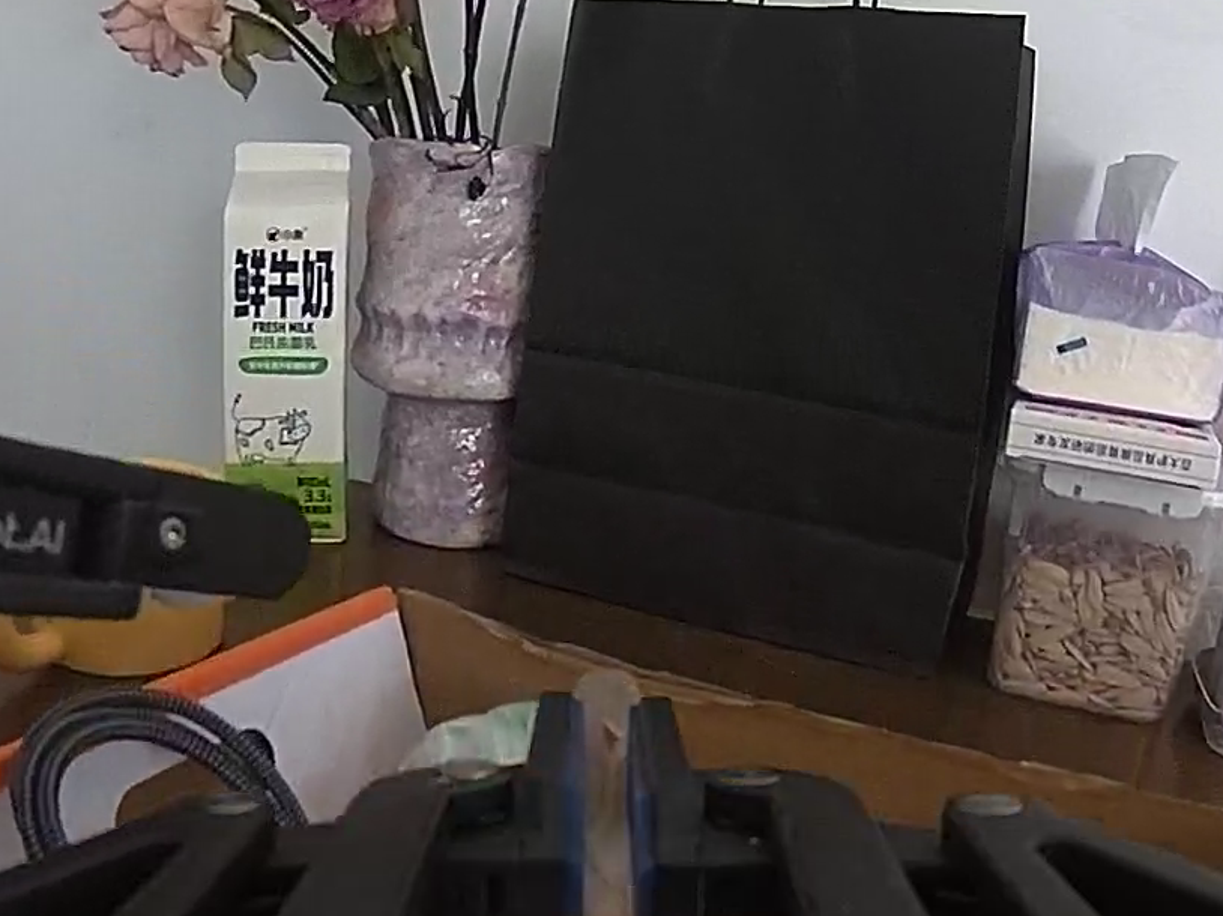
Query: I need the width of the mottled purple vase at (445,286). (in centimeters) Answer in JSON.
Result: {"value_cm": 9.8}
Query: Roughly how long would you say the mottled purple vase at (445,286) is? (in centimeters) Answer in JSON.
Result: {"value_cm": 23.7}
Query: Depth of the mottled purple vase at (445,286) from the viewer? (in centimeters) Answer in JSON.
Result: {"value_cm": 62.2}
